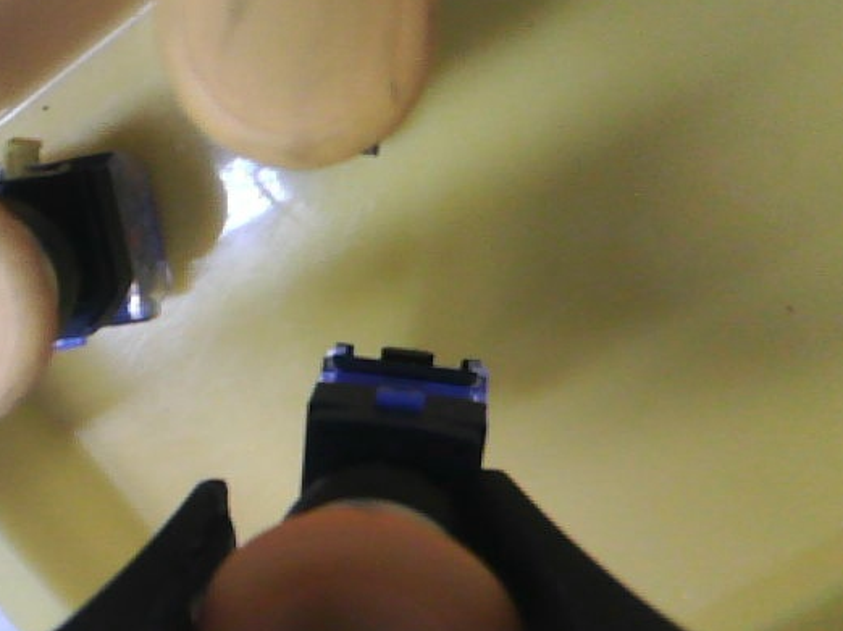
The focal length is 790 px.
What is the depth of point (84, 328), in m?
0.163
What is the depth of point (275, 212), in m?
0.190
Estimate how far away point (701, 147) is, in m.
0.185
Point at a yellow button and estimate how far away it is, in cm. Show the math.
Position in the image: (297, 54)
Edge pixels: (163, 60), (430, 60)
Size in pixels = 430 - 163 = 267 px
Actual size: about 3.6 cm
Depth = focal length * actual size / size in pixels = 790 * 3.6 / 267 = 10.7 cm
